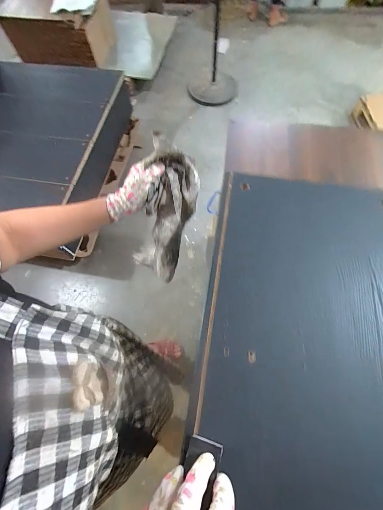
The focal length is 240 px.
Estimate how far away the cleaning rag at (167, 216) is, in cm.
50.5
